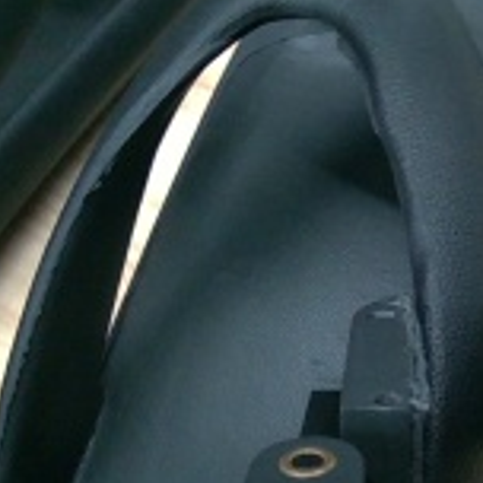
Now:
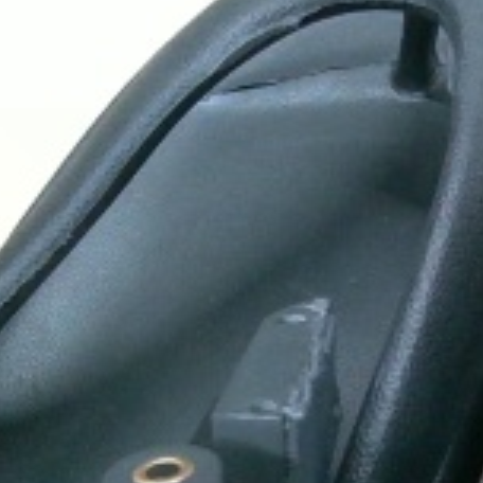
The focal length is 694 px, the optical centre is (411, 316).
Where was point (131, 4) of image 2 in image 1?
out of view
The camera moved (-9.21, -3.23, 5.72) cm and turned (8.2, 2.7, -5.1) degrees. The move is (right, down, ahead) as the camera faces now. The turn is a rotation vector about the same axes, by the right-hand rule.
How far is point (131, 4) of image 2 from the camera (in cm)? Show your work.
In image 1: out of view, so can't triangulate
Depth ≈ 21.6 cm
